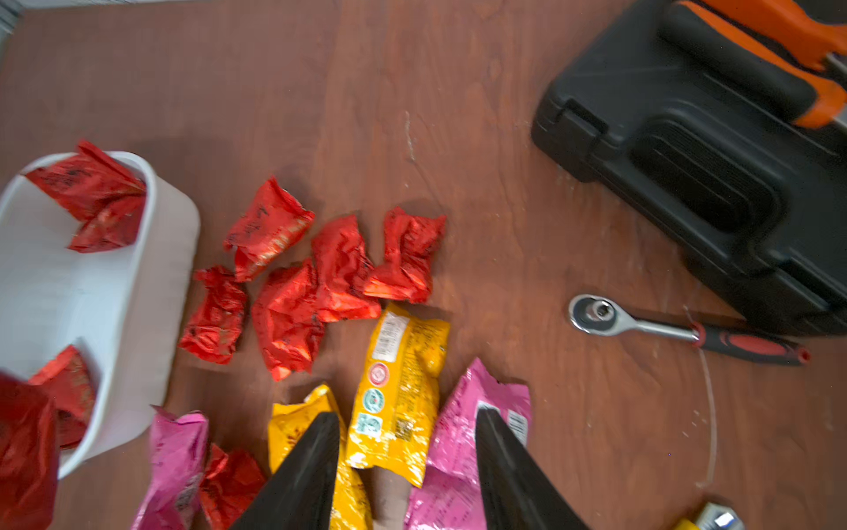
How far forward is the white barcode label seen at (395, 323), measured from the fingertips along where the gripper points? Something like 12.7 cm.
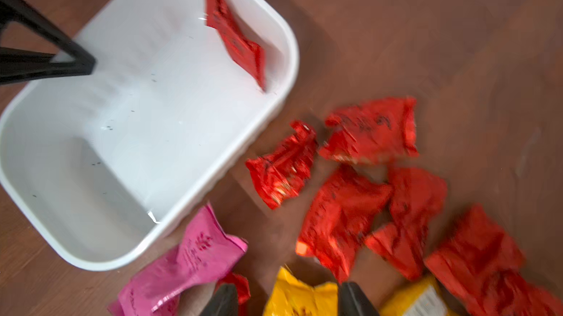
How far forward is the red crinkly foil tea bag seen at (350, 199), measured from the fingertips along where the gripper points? Something like 11.4 cm.
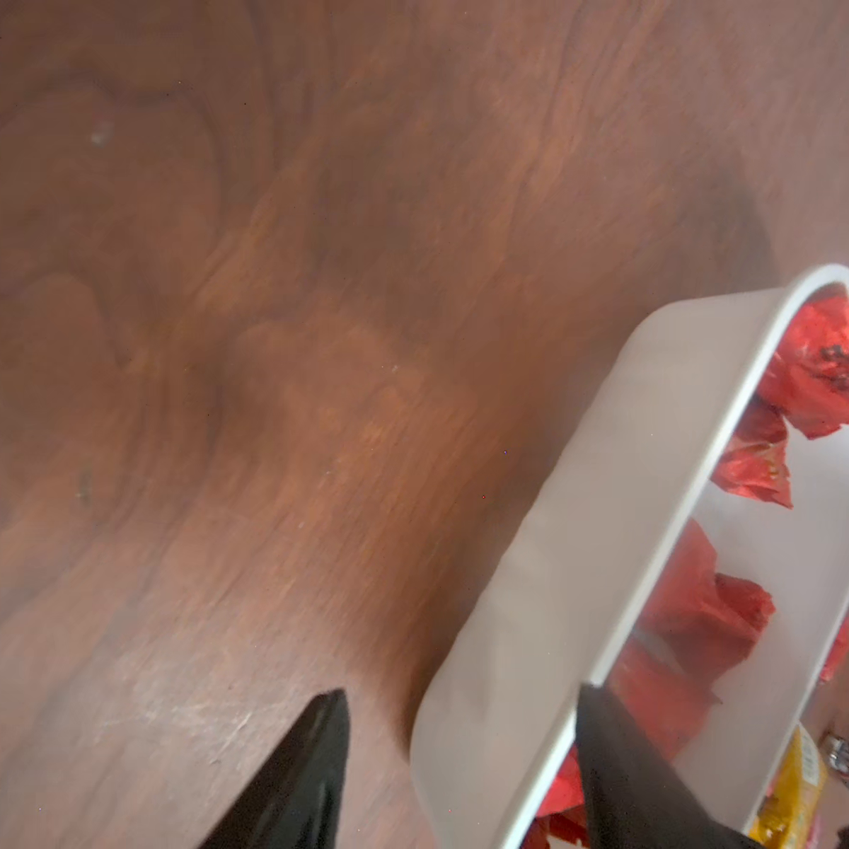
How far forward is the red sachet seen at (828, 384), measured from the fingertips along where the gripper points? Something like 13.4 cm.
